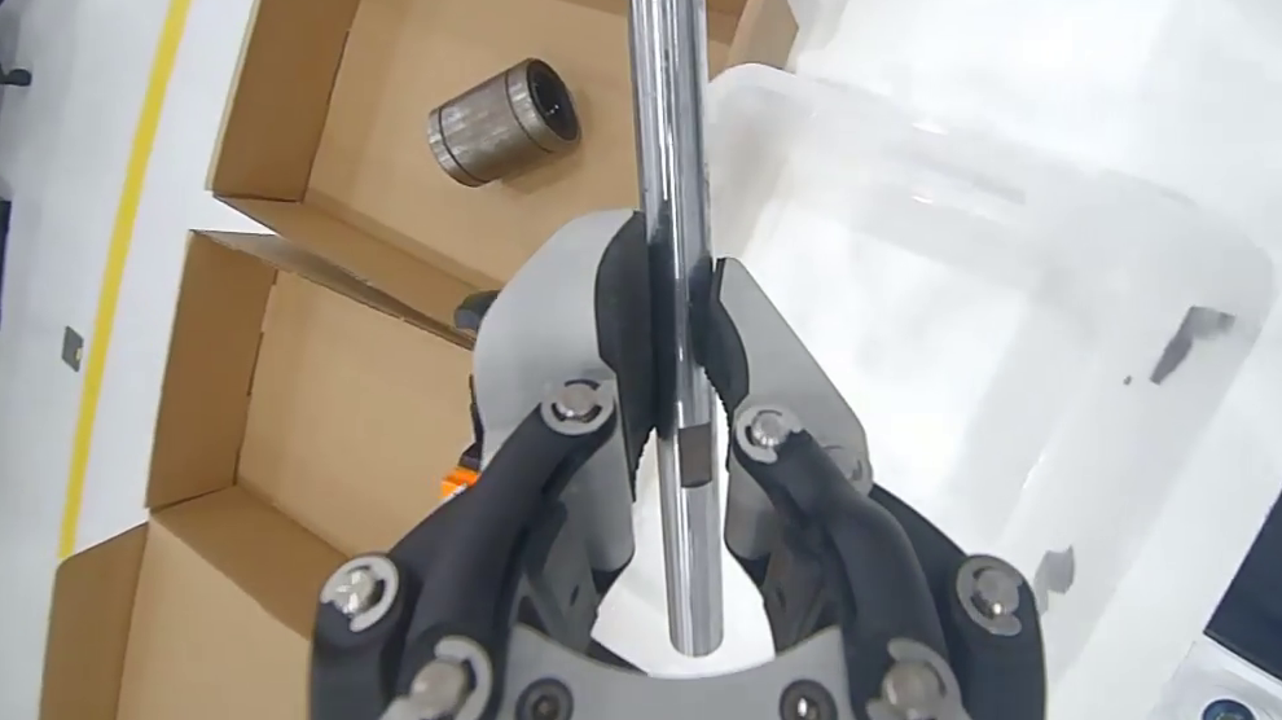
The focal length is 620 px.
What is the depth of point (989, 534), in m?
0.293
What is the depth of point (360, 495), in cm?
43.0
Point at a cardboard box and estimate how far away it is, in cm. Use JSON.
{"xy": [303, 64], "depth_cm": 41.0}
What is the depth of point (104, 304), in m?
1.787
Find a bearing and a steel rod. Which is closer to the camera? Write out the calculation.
Bearing: at (500, 119), depth ≈ 32.8 cm
Steel rod: at (668, 102), depth ≈ 11.9 cm
Depths: 11.9 < 32.8
Answer: steel rod
